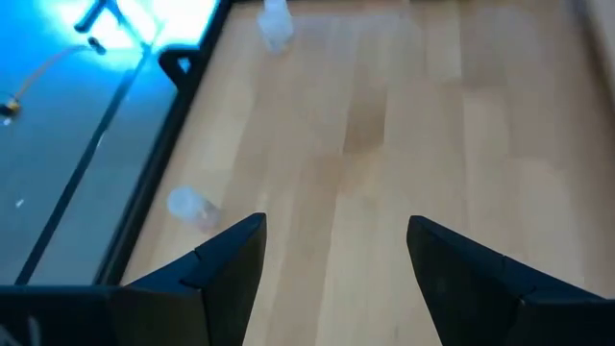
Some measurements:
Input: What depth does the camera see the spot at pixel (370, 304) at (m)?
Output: approx. 0.304 metres
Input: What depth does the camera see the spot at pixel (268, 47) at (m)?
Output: approx. 0.488 metres
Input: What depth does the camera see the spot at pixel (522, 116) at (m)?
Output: approx. 0.362 metres
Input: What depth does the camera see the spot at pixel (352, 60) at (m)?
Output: approx. 0.457 metres
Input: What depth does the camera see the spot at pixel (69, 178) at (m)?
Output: approx. 1.666 metres
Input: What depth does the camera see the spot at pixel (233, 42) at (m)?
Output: approx. 0.526 metres
